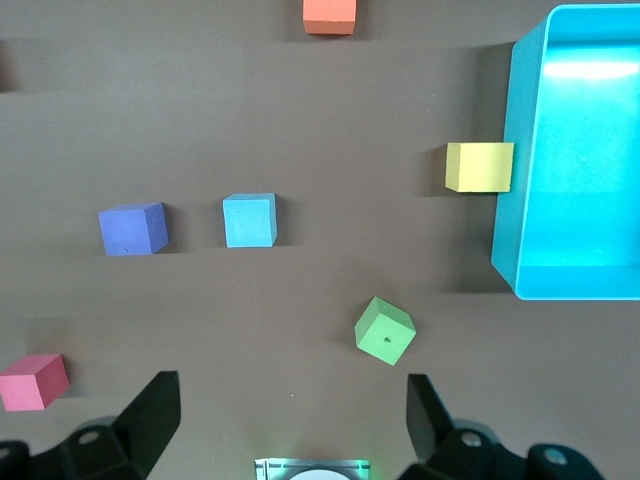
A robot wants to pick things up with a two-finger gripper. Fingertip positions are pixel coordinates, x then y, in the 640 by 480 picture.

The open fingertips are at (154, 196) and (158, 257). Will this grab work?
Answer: Yes

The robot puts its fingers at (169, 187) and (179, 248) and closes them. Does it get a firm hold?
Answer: No

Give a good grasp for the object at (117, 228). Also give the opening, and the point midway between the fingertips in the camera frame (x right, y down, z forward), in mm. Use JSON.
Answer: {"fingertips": [[135, 195], [137, 257]], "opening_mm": 87, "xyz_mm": [-256, -19, 530]}

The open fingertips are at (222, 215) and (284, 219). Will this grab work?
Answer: Yes

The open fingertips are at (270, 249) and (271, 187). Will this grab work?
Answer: Yes

